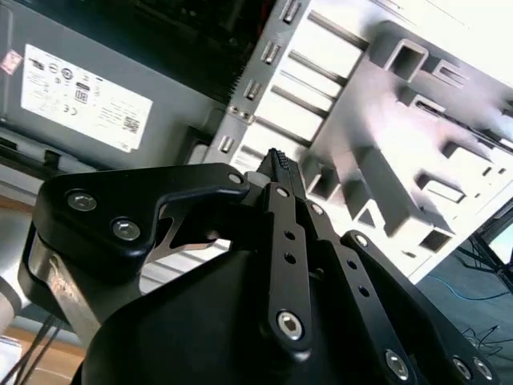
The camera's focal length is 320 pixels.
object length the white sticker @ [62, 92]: 79 mm.
